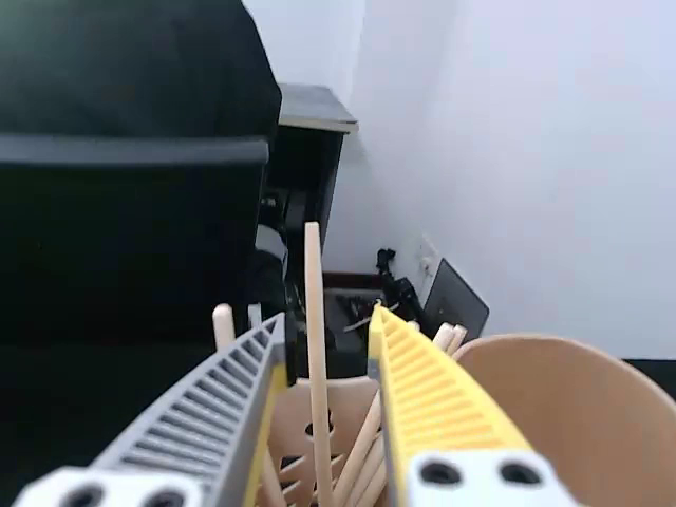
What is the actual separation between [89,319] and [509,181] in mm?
915

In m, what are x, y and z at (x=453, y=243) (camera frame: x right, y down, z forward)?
(0.336, -0.010, 1.268)

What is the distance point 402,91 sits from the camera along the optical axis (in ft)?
4.610

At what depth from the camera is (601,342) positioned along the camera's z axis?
32.50 inches

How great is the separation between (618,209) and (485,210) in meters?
0.358

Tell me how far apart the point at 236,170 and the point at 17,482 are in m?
0.235

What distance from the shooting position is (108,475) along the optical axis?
0.233ft

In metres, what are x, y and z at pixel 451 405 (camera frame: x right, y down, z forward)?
(0.024, 0.030, 0.092)

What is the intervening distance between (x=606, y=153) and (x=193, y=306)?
29.29 inches

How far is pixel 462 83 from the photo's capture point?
122.8 centimetres

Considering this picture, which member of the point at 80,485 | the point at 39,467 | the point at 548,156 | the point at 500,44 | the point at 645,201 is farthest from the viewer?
the point at 500,44

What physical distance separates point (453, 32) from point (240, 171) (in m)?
1.131

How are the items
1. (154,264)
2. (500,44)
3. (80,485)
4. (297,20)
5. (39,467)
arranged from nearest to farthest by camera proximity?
(80,485), (39,467), (154,264), (500,44), (297,20)

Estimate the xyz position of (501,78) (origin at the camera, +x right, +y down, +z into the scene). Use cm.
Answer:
(39.2, -37.8, 108.2)

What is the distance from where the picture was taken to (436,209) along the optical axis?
4.434 ft

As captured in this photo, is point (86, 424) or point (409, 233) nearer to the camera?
point (86, 424)

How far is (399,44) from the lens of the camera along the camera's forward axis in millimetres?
1356

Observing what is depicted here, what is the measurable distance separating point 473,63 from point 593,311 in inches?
26.13

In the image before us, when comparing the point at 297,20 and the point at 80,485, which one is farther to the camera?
the point at 297,20

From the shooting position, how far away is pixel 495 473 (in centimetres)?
7.3

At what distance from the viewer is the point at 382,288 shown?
1690 mm

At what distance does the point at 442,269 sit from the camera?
4.384 ft

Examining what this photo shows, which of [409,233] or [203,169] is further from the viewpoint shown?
[409,233]
